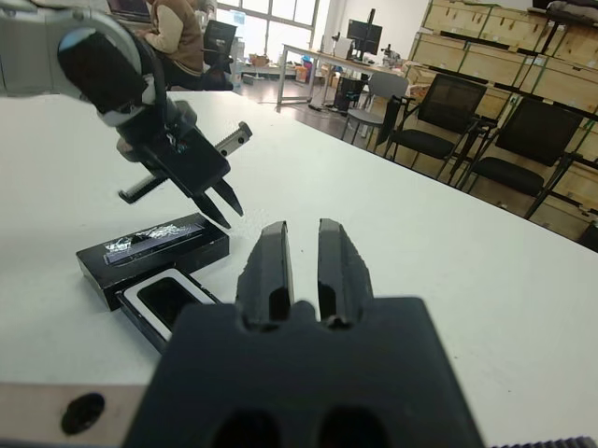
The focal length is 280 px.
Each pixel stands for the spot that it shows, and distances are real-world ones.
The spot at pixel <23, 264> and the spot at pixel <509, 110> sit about 367.6 cm from each other.
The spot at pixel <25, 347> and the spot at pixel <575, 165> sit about 357.8 cm from each other.
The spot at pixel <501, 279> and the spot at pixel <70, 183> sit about 57.5 cm from each other.
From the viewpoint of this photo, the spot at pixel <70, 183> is 35.1 cm away.
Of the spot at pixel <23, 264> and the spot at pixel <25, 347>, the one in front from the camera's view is the spot at pixel <25, 347>.
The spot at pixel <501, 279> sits 36.7 cm from the camera.
